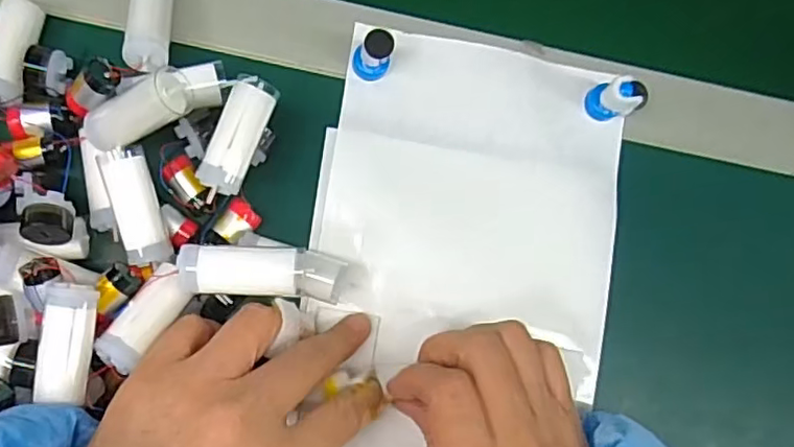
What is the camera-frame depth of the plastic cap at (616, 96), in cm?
32.6
